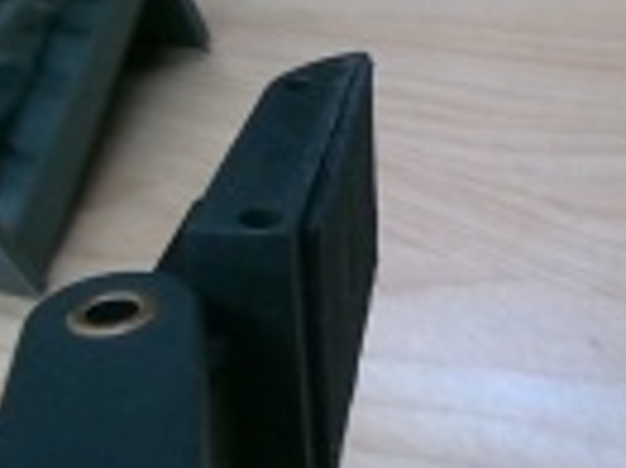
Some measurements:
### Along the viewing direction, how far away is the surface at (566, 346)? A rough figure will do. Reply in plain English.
The distance from the camera to the surface at (566, 346) is 21 cm.

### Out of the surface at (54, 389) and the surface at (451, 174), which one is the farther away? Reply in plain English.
Of the surface at (54, 389) and the surface at (451, 174), the one sitting further away is the surface at (451, 174).

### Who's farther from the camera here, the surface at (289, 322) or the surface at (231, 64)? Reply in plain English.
Seen from the camera, of the surface at (289, 322) and the surface at (231, 64) the further one is the surface at (231, 64).

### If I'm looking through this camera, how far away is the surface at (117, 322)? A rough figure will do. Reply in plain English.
The photo places the surface at (117, 322) at a depth of 7 cm.

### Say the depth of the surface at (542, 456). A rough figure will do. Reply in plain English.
In this image, the depth of the surface at (542, 456) is roughly 20 cm.

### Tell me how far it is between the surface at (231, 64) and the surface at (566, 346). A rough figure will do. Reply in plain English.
The actual distance between the surface at (231, 64) and the surface at (566, 346) is close to 14 cm.

